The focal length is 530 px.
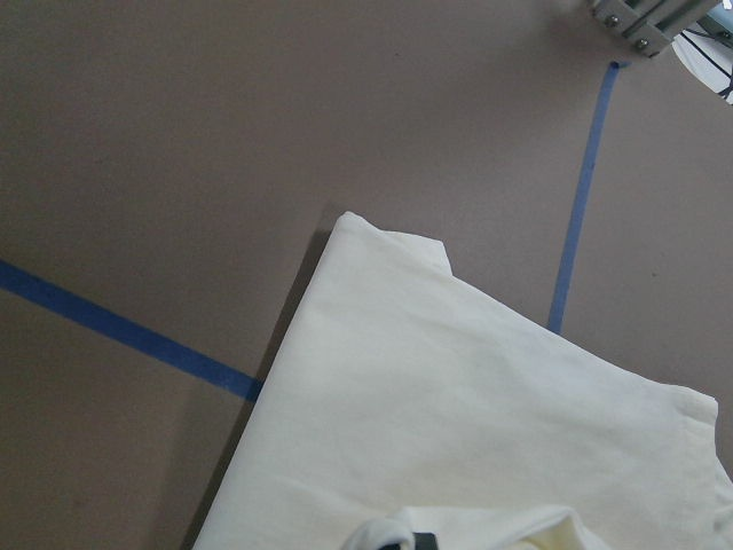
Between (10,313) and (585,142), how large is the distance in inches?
14.49

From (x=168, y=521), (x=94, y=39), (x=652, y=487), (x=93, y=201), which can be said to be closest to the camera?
(x=168, y=521)

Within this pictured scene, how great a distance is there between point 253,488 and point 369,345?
0.088 metres

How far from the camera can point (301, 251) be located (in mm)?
277

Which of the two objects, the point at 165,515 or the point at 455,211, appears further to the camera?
the point at 455,211

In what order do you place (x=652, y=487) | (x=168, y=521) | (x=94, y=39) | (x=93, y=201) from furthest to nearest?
(x=652, y=487) > (x=94, y=39) > (x=93, y=201) > (x=168, y=521)

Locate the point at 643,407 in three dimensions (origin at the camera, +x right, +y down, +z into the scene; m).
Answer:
(0.175, 0.082, 0.338)

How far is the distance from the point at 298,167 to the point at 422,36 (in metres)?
0.140

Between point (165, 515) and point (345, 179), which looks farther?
point (345, 179)

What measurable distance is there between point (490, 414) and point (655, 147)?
27.1cm

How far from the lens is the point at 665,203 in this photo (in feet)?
1.332

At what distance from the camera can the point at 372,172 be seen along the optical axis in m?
0.308

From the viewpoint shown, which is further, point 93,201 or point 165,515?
point 93,201

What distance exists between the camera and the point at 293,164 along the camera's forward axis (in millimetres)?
290

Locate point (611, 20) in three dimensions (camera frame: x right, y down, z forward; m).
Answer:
(0.193, -0.205, 0.421)

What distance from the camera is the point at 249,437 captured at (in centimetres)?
23.9

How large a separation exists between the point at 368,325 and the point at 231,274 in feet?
0.243

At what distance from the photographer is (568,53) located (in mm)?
408

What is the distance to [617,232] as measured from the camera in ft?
1.236

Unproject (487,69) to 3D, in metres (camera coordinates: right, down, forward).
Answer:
(0.083, -0.144, 0.369)

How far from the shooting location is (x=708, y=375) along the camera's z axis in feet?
1.226

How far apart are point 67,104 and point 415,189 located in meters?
0.185

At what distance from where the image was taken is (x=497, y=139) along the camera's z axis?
354mm
